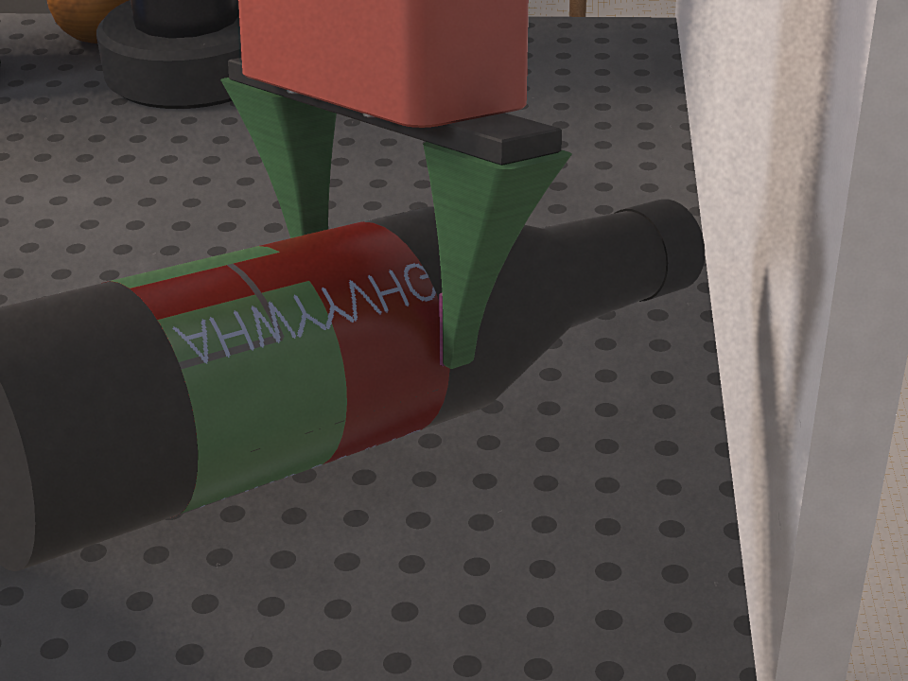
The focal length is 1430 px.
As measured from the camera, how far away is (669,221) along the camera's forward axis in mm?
446

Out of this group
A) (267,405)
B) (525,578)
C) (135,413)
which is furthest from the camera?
(525,578)

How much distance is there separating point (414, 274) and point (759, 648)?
0.176 m

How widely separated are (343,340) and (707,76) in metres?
0.380

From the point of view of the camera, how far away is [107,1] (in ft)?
2.802

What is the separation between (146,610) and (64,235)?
0.873ft

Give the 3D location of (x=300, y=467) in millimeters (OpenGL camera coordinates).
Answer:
(-39, -32, -363)

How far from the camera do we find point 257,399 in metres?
0.339

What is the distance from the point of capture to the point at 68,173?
29.51 inches

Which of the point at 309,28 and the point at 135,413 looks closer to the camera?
the point at 135,413

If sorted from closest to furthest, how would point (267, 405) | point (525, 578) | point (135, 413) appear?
point (135, 413)
point (267, 405)
point (525, 578)

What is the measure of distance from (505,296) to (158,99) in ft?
1.550

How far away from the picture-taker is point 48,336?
31.8cm

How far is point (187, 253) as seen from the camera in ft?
2.231

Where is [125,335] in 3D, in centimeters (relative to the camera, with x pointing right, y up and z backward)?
(-7.5, 0.1, -32.5)

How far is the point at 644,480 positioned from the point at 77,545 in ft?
0.862

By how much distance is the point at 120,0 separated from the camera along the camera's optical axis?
858 mm

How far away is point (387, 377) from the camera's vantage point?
362 millimetres

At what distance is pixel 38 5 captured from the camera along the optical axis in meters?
1.807

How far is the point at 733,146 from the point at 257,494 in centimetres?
22.8

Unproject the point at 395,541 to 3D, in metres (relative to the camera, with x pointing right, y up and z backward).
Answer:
(-0.021, -0.072, -0.514)

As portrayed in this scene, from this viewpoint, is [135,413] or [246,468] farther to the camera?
[246,468]
